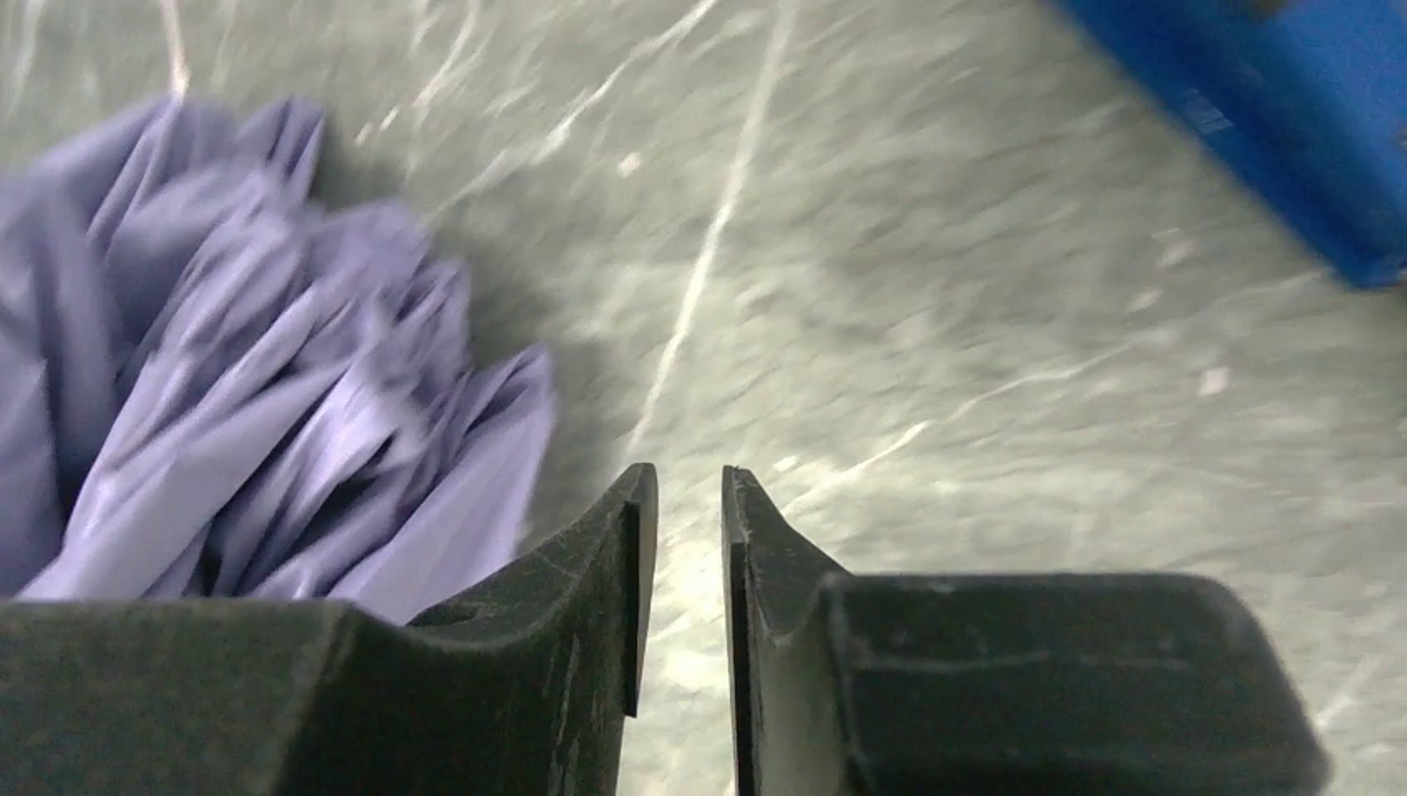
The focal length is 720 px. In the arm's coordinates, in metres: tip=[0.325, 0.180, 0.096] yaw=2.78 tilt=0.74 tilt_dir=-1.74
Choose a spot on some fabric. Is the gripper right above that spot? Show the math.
Fabric: at (251, 417)
Spot straight below the gripper: (747, 413)
Error right in the picture ≈ -0.102 m
Error up in the picture ≈ 0.012 m
Picture right, in the arm's axes = (cos(yaw), sin(yaw)) = (cos(2.78), sin(2.78)) = (-0.935, 0.354)
Picture up, in the arm's axes = (-sin(yaw), cos(yaw)) = (-0.354, -0.935)
Move = error right × picture right + error up × picture up = -0.102 × (-0.935, 0.354) + 0.012 × (-0.354, -0.935) = (0.091, -0.047) m
Target = tip + move = (0.325, 0.180) + (0.091, -0.047) = (0.416, 0.133) m
Length of the move = √(0.091² + (-0.047)²) = 0.102 m
Lined up (within 0.02 m)? 0.102 ≥ 0.02, so no
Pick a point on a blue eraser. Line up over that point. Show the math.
Blue eraser: at (1278, 135)
Spot straight below the gripper: (747, 413)
Error right in the picture ≈ 0.137 m
Error up in the picture ≈ 0.080 m
Picture right, in the arm's axes = (cos(yaw), sin(yaw)) = (cos(2.78), sin(2.78)) = (-0.935, 0.354)
Picture up, in the arm's axes = (-sin(yaw), cos(yaw)) = (-0.354, -0.935)
Move = error right × picture right + error up × picture up = 0.137 × (-0.935, 0.354) + 0.080 × (-0.354, -0.935) = (-0.156, -0.026) m
Target = tip + move = (0.325, 0.180) + (-0.156, -0.026) = (0.169, 0.154) m
Length of the move = √((-0.156)² + (-0.026)²) = 0.158 m
Lined up before moving (within 0.02 m)? 0.158 ≥ 0.02, so no
